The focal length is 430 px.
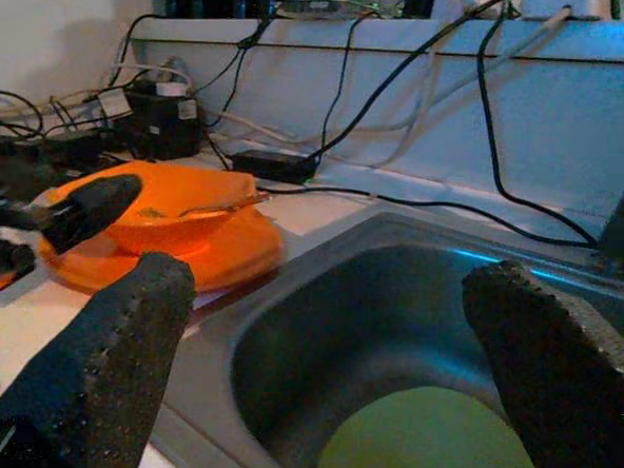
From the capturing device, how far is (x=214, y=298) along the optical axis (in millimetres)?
354

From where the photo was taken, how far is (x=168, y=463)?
0.217 meters

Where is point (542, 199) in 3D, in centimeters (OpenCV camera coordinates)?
(27.3, -4.1, 50.6)

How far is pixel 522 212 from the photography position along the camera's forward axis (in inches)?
20.30

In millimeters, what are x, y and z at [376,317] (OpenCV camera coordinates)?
(76, 98, 499)

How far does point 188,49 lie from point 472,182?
577 mm

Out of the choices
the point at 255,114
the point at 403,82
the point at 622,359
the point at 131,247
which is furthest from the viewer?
the point at 255,114

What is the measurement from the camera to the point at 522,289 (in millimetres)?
83

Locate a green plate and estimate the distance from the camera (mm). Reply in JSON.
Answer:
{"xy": [430, 442], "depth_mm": 418}

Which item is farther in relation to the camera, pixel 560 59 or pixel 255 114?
pixel 255 114

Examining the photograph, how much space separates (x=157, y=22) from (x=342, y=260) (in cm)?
65.3

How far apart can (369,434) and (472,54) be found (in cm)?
42.6

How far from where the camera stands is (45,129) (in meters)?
0.759

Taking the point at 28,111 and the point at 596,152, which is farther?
the point at 28,111

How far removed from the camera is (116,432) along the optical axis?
6.4cm

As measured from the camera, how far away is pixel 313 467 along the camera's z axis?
0.385m

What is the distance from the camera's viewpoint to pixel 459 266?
1.586 ft

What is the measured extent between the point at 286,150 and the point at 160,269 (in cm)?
63.3
